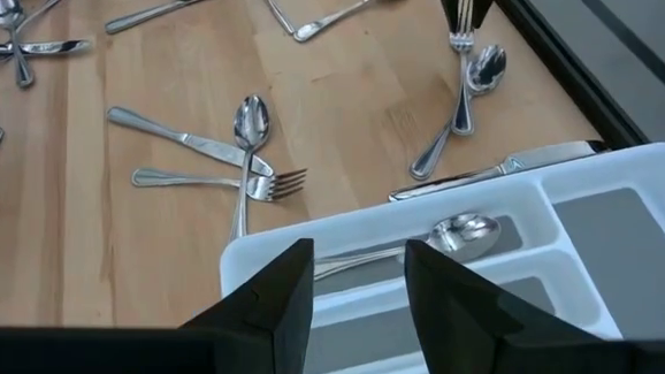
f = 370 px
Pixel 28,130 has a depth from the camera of 41.9 cm.
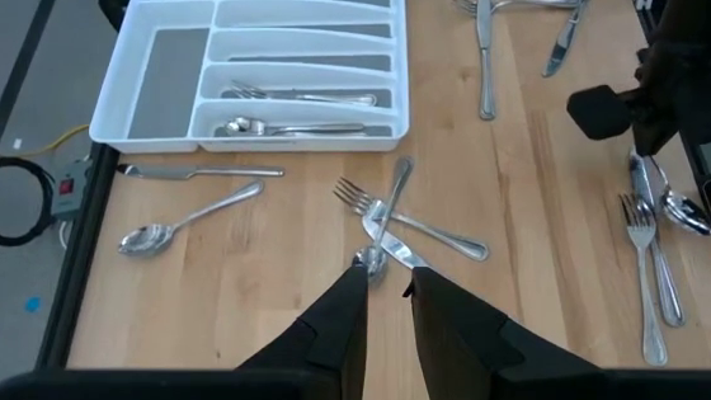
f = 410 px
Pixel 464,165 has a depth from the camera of 50.9 cm.
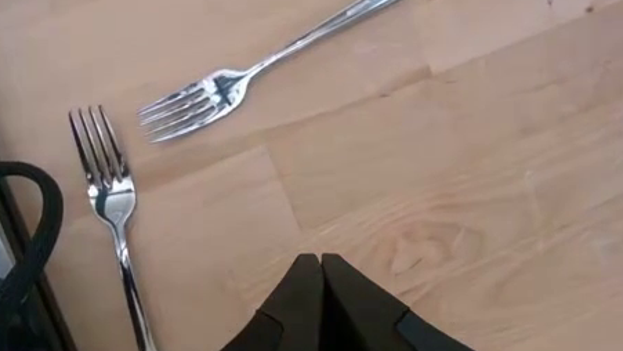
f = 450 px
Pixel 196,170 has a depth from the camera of 21.0 cm.
